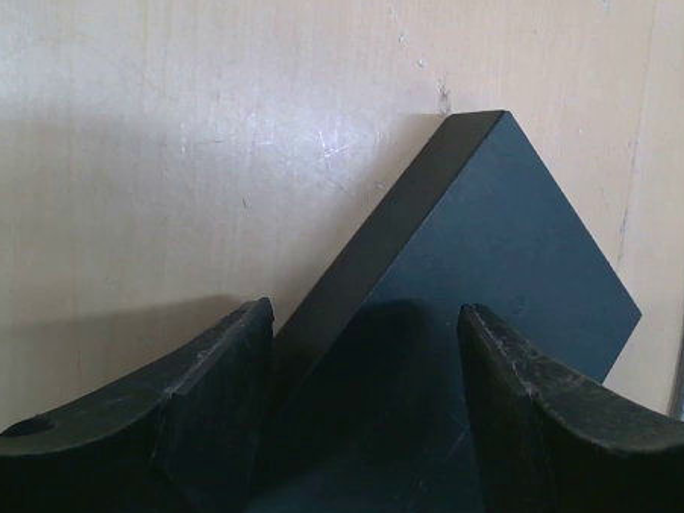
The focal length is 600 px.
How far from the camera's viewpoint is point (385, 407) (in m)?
0.147

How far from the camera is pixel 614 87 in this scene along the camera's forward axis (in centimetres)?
21.6

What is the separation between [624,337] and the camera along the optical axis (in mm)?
191

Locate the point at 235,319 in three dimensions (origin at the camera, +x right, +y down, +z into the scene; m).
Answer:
(-0.023, 0.014, 0.134)

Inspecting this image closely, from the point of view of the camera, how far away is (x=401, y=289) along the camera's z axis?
144 mm

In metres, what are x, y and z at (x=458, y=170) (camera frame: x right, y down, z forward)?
(0.030, -0.022, 0.149)

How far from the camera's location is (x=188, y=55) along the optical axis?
0.460 feet

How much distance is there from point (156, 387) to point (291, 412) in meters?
0.048

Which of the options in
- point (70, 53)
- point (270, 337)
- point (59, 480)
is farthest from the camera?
point (270, 337)

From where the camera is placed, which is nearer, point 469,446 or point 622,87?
point 469,446

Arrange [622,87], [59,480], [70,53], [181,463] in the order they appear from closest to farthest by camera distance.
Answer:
[59,480]
[181,463]
[70,53]
[622,87]

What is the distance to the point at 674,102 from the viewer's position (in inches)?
9.28

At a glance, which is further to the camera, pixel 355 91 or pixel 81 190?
pixel 355 91

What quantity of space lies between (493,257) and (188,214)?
0.079 metres

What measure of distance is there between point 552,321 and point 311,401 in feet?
0.259

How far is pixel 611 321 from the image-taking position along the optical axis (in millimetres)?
186

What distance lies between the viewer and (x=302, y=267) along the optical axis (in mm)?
162

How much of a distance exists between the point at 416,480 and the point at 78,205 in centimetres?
10.6

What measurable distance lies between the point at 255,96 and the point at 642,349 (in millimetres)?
197

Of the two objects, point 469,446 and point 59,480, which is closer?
point 59,480

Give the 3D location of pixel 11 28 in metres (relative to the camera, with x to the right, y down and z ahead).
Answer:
(-0.066, -0.046, 0.123)

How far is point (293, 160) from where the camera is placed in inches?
6.16

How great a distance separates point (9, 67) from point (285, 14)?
0.063 metres
